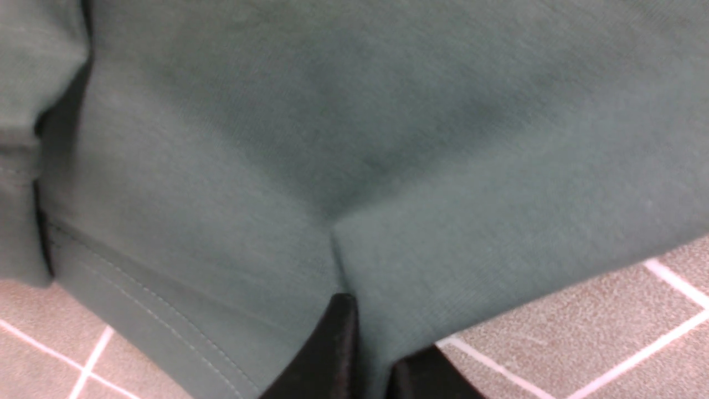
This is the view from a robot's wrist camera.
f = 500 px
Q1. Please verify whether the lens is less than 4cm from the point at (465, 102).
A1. no

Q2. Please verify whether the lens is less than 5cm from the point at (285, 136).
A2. no

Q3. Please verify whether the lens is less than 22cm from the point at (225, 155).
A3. yes

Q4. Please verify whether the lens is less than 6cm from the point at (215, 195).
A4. no

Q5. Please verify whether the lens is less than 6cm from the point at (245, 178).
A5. no

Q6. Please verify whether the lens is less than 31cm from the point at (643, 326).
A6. yes

